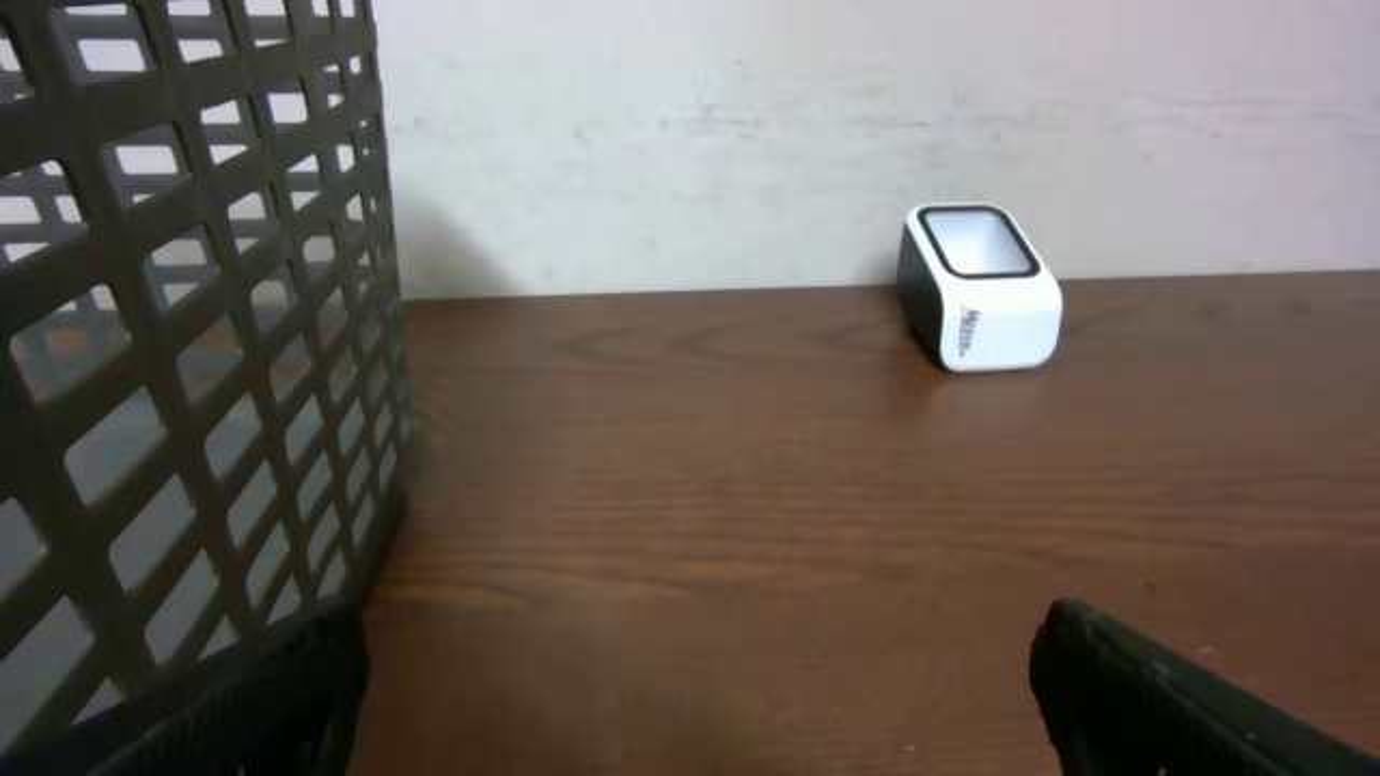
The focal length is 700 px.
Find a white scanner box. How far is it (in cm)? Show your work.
Pixel: (980, 289)
Opposite edges: (900, 287), (1057, 287)
Size in the image = 1057 - 900 = 157 px
Physical size: about 11.0 cm
Distance = focal length * physical size / size in the image = 700 * 11.0 / 157 = 49.0 cm
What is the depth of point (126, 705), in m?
0.064
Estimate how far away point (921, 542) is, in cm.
35.2
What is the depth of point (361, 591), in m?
0.311
